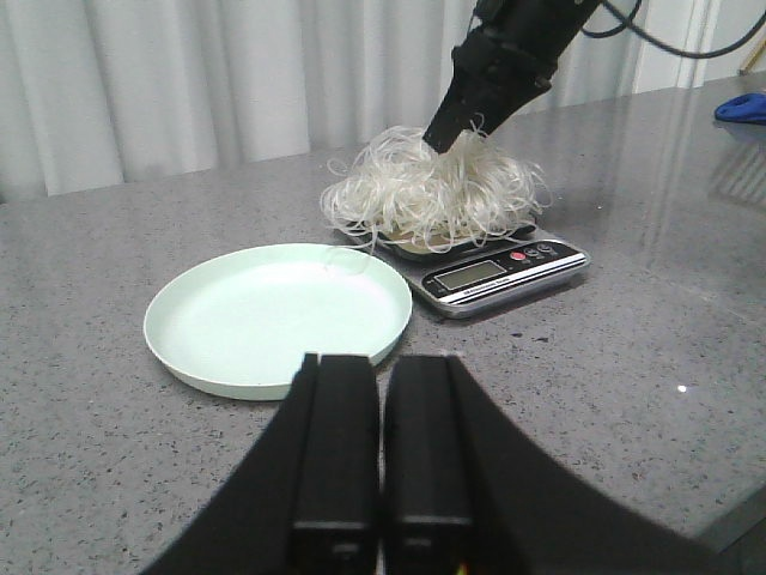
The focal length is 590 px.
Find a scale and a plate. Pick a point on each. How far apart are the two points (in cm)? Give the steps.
Scale: at (474, 280), depth ≈ 43.8 cm
Plate: at (232, 326), depth ≈ 41.9 cm
Offset across the image ≈ 17.8 cm
Depth offset = 43.8 - 41.9 = 1.9 cm
Distance = sqrt(offset across the image^2 + depth offset^2) = sqrt(17.8^2 + 1.9^2) = 17.9 cm
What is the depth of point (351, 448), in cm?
8.6
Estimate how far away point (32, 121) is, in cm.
63.2
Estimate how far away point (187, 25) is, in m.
0.670
